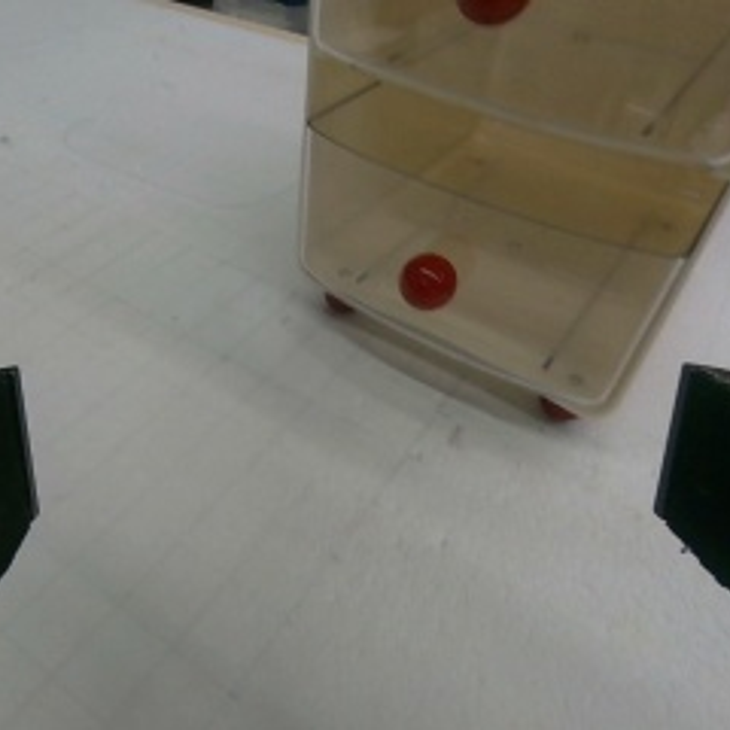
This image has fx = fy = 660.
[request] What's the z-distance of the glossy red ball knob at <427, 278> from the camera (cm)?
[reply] It's about 19.5 cm away.
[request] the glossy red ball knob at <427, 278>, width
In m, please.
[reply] That'd be about 0.015 m.
